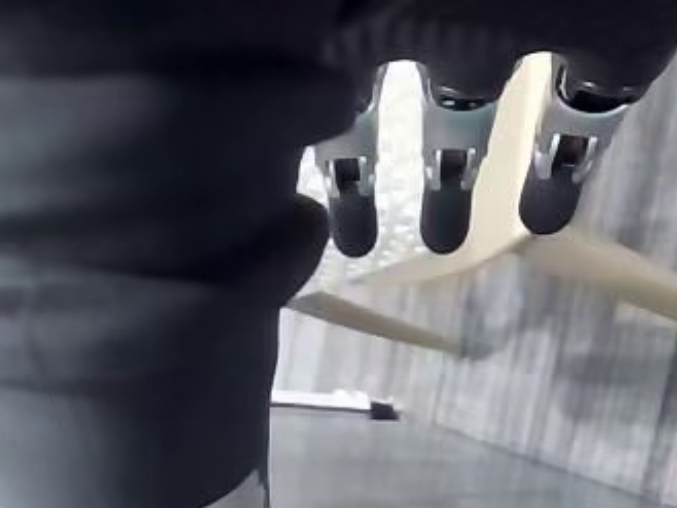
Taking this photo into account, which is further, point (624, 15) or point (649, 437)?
point (649, 437)

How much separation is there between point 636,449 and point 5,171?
69.8 centimetres

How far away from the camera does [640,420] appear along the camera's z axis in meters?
0.623

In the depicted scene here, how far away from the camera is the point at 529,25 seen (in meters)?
0.085

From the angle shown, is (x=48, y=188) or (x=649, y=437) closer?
(x=48, y=188)

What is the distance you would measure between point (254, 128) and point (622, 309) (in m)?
0.700

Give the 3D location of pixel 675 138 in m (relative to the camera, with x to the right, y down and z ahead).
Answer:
(0.352, -0.118, 0.664)

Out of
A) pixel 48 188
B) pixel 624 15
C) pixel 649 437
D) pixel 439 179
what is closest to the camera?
pixel 48 188

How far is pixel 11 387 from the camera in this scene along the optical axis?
0.166 ft

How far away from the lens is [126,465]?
0.176ft

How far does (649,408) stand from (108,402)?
2.235 ft

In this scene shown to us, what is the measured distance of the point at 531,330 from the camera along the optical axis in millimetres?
757

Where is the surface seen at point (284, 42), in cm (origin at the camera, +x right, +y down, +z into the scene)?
(-0.4, -1.6, 5.3)

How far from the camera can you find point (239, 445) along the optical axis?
0.195 ft

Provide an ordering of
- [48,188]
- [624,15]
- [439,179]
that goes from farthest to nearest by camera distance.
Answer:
[439,179] > [624,15] > [48,188]

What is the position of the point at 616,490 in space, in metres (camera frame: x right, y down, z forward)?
(0.293, 0.246, 0.610)

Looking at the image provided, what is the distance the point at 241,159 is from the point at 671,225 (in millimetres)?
692

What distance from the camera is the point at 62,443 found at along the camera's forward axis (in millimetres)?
52

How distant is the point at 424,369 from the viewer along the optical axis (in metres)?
0.878

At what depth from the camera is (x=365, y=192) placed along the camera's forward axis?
0.163 meters

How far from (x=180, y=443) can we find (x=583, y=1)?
2.78 inches
